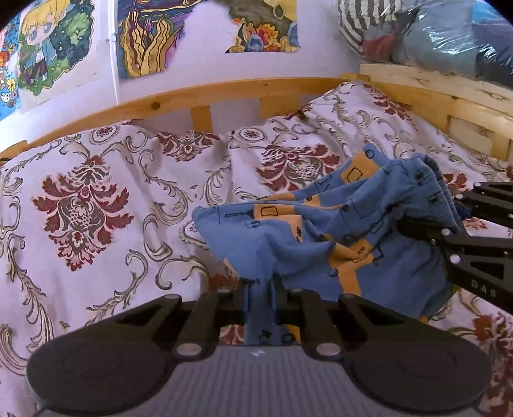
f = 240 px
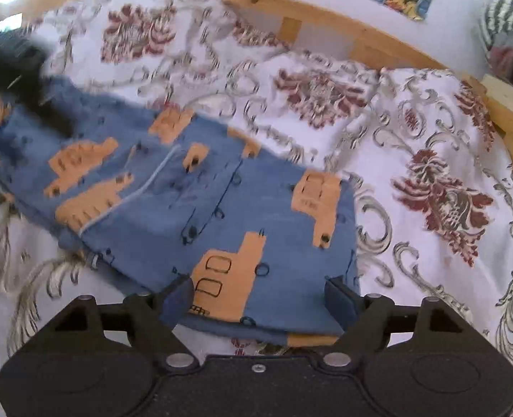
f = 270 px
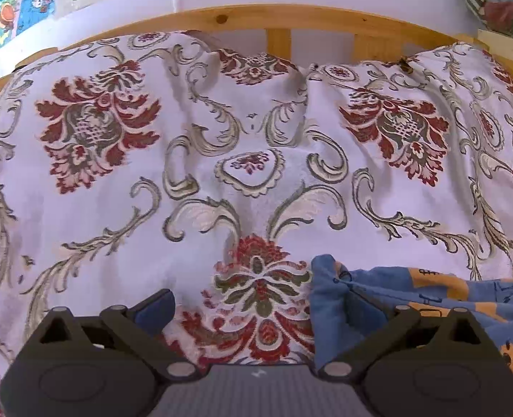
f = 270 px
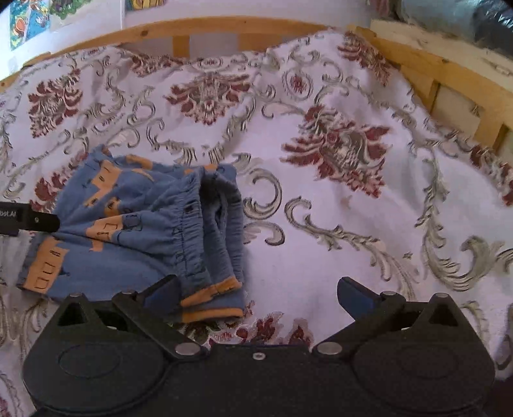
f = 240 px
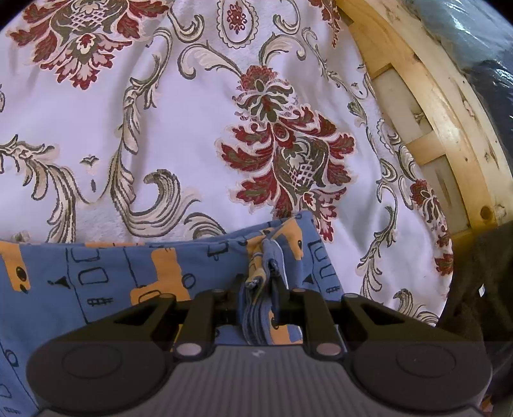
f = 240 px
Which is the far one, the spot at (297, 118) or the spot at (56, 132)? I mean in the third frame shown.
the spot at (297, 118)
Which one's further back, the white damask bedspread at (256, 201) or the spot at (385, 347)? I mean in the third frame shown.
the white damask bedspread at (256, 201)
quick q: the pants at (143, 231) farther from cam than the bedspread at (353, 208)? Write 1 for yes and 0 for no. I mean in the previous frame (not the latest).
0
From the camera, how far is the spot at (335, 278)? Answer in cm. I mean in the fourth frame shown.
18 cm
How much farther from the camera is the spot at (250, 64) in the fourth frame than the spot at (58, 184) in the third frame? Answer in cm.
31 cm
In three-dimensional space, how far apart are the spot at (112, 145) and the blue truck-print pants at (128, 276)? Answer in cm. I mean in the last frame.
9 cm
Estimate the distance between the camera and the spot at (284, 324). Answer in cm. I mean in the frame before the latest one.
15 cm
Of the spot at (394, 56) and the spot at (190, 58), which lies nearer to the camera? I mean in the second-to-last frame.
the spot at (394, 56)
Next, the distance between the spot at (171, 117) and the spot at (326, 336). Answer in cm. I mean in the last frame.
19 cm
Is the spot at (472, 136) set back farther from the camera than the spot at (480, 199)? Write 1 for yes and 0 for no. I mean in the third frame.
1
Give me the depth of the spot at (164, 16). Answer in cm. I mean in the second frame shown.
41 cm
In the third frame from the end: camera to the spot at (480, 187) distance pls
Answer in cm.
22 cm
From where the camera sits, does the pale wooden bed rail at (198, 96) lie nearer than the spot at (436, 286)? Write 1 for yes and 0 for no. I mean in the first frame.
0
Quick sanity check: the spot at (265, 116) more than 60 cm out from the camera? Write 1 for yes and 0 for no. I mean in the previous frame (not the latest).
0
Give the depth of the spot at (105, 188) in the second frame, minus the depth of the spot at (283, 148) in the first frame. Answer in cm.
-27 cm
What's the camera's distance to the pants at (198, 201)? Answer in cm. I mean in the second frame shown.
20 cm
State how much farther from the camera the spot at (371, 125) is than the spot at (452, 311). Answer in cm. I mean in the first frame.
27 cm
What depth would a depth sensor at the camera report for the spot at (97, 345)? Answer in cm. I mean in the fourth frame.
5 cm
